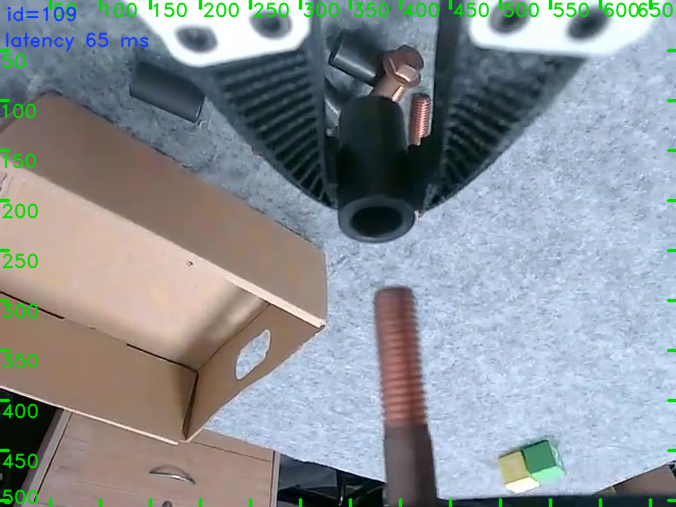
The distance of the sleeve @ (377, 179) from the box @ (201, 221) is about 16.4 centimetres.
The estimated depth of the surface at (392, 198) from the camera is 12.0 centimetres.
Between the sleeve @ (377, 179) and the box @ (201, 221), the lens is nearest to the sleeve.
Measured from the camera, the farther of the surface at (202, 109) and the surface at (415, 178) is the surface at (202, 109).
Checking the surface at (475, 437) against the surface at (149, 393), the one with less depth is the surface at (149, 393).
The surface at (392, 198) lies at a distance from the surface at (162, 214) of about 16.2 centimetres.
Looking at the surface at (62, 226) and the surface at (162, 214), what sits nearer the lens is the surface at (162, 214).
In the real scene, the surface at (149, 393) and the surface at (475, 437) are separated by 36.1 centimetres, point to point.
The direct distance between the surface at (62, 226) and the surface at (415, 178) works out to 26.0 centimetres.
